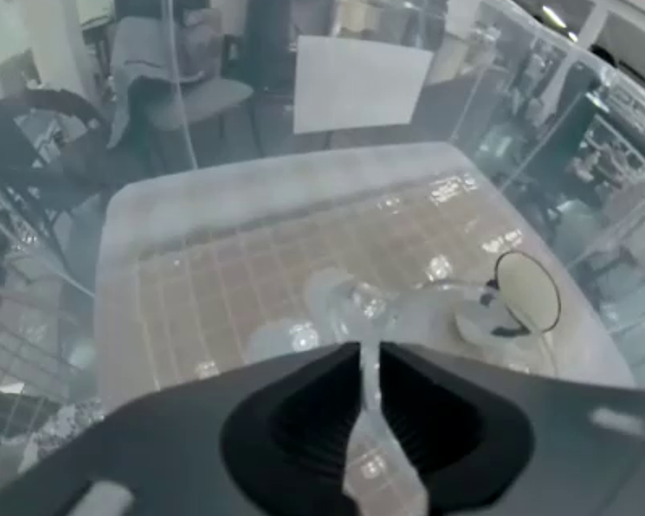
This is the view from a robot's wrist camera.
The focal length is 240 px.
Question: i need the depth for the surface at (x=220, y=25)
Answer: ~12.4 centimetres

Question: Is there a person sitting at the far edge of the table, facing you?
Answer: No, nobody is sitting there.

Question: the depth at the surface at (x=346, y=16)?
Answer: ~14.3 centimetres

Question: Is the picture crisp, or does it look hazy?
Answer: It looks hazy and soft, with bright reflections on the shiny surfaces.

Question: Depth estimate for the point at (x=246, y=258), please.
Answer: ~26.7 centimetres

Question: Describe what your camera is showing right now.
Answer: A pale table with a grid pattern on it stands in a cluttered room, with chairs and a white panel in the background. A light-coloured round object with a dark rim is on the right side of the table, near shiny, see-through material. Your dark gripper fills the bottom of the view, with a clear, glossy piece in its middle.

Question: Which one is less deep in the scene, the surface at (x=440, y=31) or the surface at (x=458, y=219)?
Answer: the surface at (x=440, y=31)

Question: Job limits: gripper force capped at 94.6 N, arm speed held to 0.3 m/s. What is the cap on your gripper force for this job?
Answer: 94.6 N

